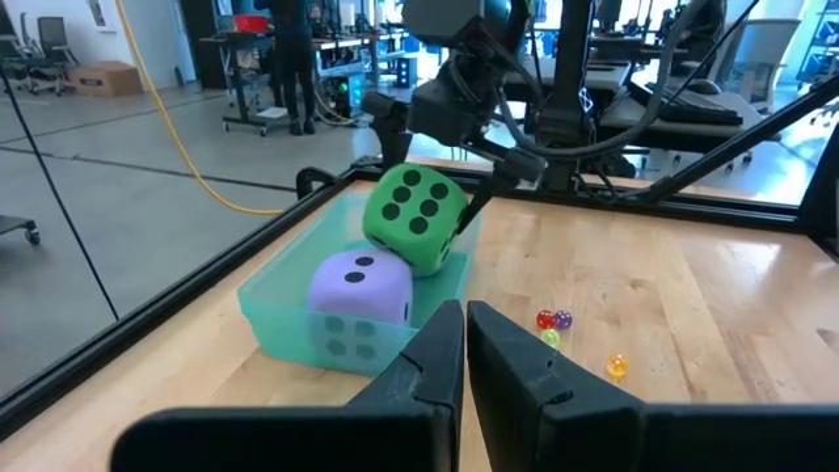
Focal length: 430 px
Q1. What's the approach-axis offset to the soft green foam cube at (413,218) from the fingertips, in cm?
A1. 29.8cm

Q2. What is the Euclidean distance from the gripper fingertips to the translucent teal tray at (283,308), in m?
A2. 0.258m

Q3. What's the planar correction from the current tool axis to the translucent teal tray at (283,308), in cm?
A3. 12.1cm to the left, 10.9cm down

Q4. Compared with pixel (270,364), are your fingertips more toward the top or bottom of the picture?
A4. top

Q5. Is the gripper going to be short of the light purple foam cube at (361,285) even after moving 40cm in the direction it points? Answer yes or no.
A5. no

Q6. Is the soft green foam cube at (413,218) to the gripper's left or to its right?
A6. left

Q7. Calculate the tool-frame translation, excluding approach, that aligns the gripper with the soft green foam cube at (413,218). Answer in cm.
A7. 2.0cm to the left, 6.5cm down

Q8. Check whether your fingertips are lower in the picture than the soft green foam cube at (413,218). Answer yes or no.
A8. yes

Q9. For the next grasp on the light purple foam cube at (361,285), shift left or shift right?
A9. left

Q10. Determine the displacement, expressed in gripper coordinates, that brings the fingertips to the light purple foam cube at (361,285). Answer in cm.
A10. 6.2cm to the left, 10.1cm down, 22.5cm forward

